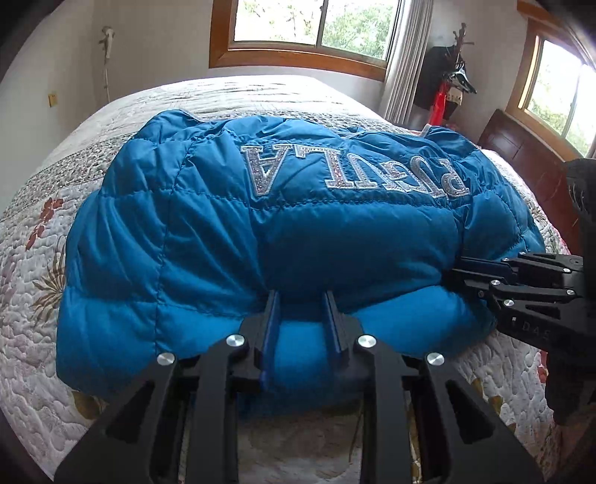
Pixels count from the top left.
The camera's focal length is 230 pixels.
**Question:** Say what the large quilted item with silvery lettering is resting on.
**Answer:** It is resting on a bed with a patterned cover.

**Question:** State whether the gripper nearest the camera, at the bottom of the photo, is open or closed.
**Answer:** The gripper's fingers are apart, so it is open.

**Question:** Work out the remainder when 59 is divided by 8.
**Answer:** The remainder is 3, since 8 times 7 is 56.

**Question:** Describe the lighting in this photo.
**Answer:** Daylight, with bright, overexposed windows

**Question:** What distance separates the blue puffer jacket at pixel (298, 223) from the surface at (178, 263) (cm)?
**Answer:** 6.8 cm

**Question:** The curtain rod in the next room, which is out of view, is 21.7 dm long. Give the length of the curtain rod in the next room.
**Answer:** 21.7 dm

